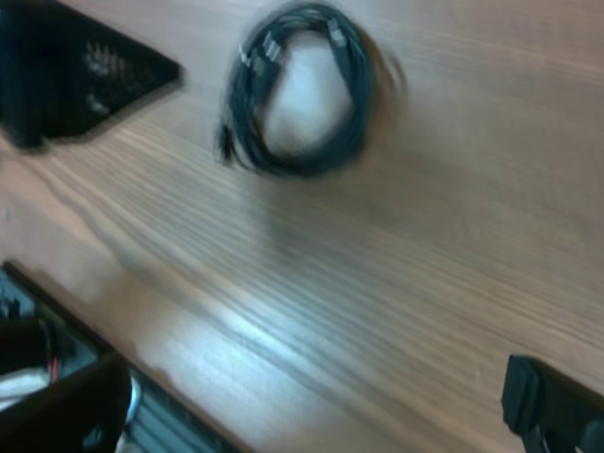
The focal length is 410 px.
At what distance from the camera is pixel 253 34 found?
0.334 metres

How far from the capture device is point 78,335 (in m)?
0.429

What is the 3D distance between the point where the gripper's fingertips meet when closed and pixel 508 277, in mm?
197

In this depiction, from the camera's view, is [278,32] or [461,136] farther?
[278,32]

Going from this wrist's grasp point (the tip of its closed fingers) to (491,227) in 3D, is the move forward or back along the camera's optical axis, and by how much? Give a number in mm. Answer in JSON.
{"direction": "forward", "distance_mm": 158}

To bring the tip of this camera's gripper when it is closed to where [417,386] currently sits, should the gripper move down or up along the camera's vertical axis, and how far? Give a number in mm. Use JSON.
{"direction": "down", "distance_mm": 76}

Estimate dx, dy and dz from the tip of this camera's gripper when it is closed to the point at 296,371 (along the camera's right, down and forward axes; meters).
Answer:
(-0.009, 0.081, 0.229)

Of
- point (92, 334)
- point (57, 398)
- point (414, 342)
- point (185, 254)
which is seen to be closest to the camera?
point (57, 398)

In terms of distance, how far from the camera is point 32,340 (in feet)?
1.381

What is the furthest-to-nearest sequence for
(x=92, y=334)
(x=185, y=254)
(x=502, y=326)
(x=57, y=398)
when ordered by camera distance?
(x=92, y=334)
(x=185, y=254)
(x=502, y=326)
(x=57, y=398)

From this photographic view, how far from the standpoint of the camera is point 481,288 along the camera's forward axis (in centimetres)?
25.6

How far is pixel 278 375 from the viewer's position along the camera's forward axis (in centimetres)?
33.2

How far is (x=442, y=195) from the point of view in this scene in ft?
0.882

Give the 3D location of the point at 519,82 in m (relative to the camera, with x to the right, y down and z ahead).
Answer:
(0.135, -0.090, 0.246)

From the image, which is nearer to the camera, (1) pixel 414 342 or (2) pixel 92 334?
(1) pixel 414 342

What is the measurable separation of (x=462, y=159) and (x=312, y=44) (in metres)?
0.150

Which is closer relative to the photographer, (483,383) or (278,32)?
(483,383)

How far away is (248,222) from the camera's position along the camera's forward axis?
348mm

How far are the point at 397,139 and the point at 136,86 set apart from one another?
0.169 meters

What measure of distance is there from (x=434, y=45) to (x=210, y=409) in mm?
348

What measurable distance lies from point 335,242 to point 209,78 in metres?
0.193

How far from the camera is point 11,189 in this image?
538 mm

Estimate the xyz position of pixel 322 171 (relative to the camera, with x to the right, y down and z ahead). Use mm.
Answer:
(16, -42, 311)

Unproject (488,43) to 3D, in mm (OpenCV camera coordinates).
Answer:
(121, -118, 255)

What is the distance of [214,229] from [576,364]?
28.6 cm

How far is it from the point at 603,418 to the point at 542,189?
0.683 ft

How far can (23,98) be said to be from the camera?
0.188m
